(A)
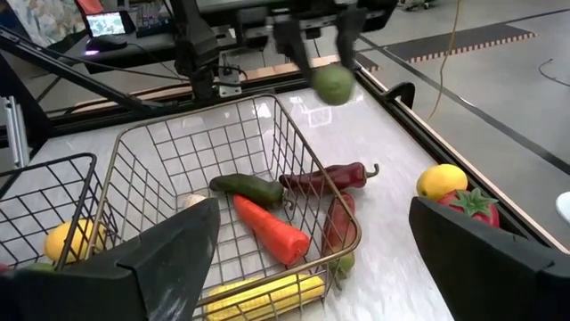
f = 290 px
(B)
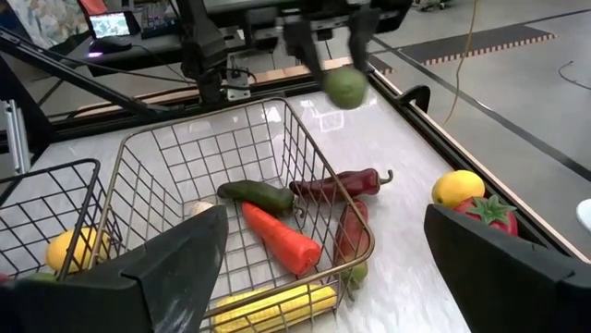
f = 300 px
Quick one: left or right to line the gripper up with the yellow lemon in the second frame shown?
Left
